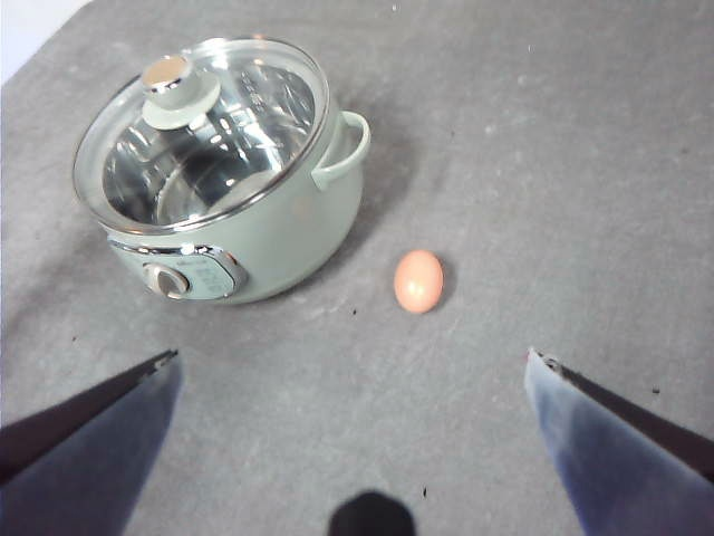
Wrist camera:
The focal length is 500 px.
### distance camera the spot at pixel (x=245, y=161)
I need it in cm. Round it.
Close to 55cm.

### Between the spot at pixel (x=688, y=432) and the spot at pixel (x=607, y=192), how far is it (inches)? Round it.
roughly 16in

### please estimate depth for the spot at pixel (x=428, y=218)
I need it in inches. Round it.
It's 20in away.

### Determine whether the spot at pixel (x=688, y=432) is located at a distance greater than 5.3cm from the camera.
Yes.

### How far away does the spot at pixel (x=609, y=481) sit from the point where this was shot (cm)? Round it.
Around 10cm.

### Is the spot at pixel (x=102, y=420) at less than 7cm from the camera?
No.

